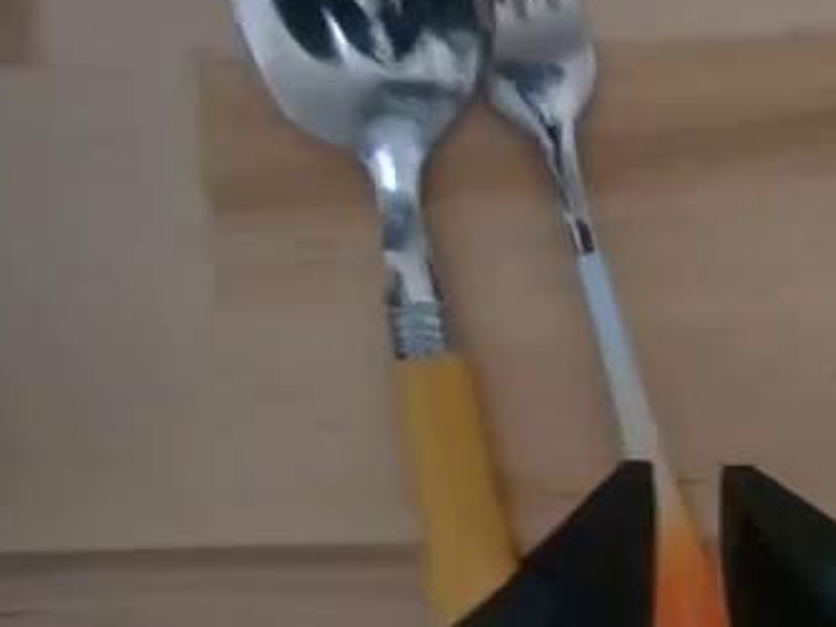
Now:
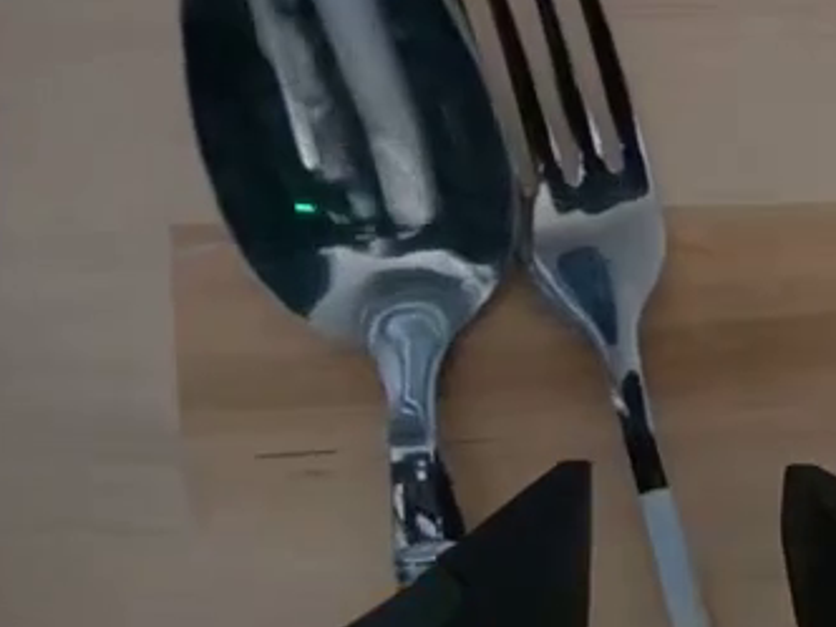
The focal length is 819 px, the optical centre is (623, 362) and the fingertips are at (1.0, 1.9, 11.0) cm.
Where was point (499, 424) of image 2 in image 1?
[469, 214]
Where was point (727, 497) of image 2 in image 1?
[652, 270]
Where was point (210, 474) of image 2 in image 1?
[235, 263]
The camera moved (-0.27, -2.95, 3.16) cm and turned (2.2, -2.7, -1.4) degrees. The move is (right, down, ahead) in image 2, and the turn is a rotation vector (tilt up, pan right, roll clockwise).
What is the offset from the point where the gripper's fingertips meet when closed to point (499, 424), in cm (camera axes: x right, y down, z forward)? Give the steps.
Match in image 1: (469, 214)
Lens distortion: small
Without the rotation = (469, 214) rotated by (-2.2, 2.7, 1.4) degrees = (513, 244)
Shift in y = 244 - 424 = -180 px
Pixels from centre = 244 - 362 = -118 px
Depth = (focal length · move down - pixels from centre · move ahead) / shift = (819 · (-2.95) - (-118) · 3.16) / (-180) = (-2416.05 - (-372.88)) / (-180) = -2043.17 / (-180) = 11.4 cm
Right of the camera = (x - centre x) · depth / focal length = (499 - 623) · 11.4 / 819 = -1.7 cm
Down from the camera = (y - centre y) · depth / focal length = (424 - 362) · 11.4 / 819 = 0.9 cm
From the fingertips = (right, down, depth) - fingertips = (-1.7, 0.9, 11.4) - (1.0, 1.9, 11.0) = (-2.7, -1.0, 0.4) cm
Between the fingers? maybe
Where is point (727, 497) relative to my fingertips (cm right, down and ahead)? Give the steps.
Match in image 1: (652, 270)
Lens distortion: small
Without the rotation = (652, 270) rotated by (-2.2, 2.7, 1.4) degrees = (692, 303)
Shift in y = 303 - 497 = -194 px
Pixels from centre = 303 - 362 = -59 px
Depth = (focal length · move down - pixels from centre · move ahead) / shift = (819 · (-2.95) - (-59) · 3.16) / (-194) = (-2416.05 - (-186.44)) / (-194) = -2229.61 / (-194) = 11.5 cm
Right of the camera = (x - centre x) · depth / focal length = (727 - 623) · 11.5 / 819 = 1.5 cm
Down from the camera = (y - centre y) · depth / focal length = (497 - 362) · 11.5 / 819 = 1.9 cm
From the fingertips = (right, down, depth) - fingertips = (1.5, 1.9, 11.5) - (1.0, 1.9, 11.0) = (0.5, 0.0, 0.5) cm
Between the fingers? maybe
